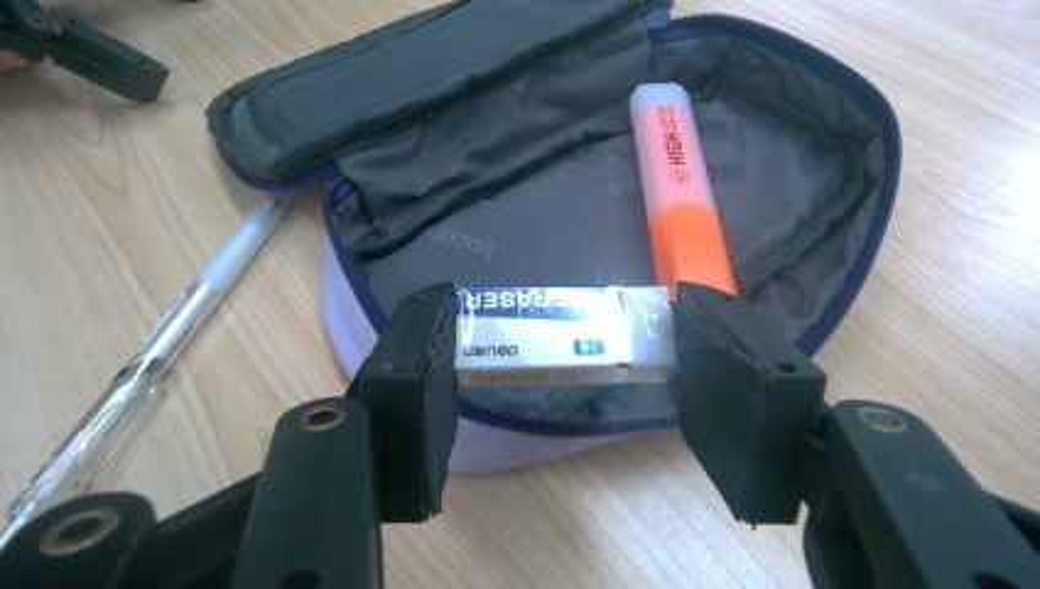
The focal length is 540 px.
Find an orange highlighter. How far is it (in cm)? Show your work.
Location: (680, 185)
Opposite edges: (644, 200), (708, 184)
Apparent span = sqrt((708 - 644)**2 + (200 - 184)**2) = 66 px
Physical span ~ 2.4 cm
Distance = focal length * physical span / apparent span = 540 * 2.4 / 66 = 19.6 cm
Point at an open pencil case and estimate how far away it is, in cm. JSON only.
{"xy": [783, 185], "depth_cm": 21.5}
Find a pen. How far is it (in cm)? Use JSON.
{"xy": [160, 357], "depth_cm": 17.9}
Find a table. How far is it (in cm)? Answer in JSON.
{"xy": [982, 305], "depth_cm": 19.8}
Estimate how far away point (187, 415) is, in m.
0.176
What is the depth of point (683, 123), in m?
0.218
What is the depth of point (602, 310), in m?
0.091
